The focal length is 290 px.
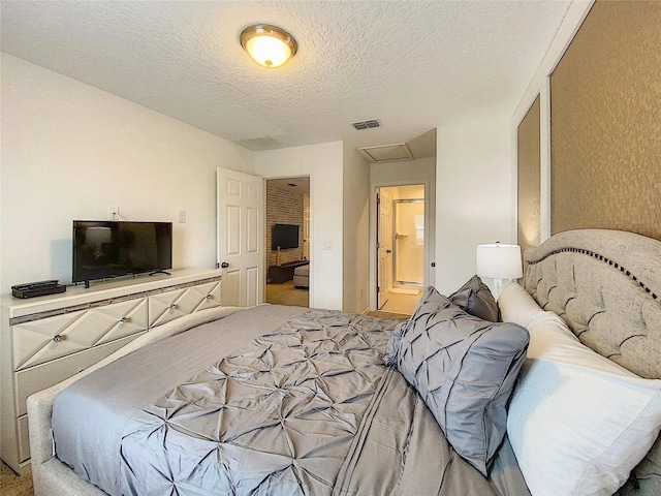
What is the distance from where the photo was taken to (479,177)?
319cm

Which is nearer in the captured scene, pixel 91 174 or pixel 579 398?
pixel 579 398

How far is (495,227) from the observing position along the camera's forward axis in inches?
125

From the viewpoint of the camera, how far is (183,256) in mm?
3252

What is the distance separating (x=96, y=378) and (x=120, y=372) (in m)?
0.08

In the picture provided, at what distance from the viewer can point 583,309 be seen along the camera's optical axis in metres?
1.04

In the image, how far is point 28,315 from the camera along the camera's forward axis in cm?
166

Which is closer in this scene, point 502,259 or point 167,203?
point 502,259

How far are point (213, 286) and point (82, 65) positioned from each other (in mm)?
2030

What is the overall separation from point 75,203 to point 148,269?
744 mm

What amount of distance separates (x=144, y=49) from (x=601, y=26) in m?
2.51

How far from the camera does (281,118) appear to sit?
3.06m

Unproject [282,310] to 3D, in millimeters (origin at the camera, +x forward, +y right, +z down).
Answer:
(2299, -381, 496)

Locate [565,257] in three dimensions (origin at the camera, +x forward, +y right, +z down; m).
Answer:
(1.25, 1.01, 0.04)

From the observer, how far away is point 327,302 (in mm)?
3906

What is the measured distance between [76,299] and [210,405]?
1476 millimetres

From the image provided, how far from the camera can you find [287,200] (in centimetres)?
808

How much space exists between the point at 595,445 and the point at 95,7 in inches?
106

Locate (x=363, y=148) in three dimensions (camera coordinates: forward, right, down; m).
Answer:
(4.17, 0.47, -1.43)

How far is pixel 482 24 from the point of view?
66.5 inches

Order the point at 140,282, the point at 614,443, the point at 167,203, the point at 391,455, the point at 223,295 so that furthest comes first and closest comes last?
the point at 223,295 > the point at 167,203 > the point at 140,282 > the point at 391,455 > the point at 614,443

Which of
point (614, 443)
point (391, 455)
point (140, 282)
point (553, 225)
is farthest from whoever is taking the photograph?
point (140, 282)

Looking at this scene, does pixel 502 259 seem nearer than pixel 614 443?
No
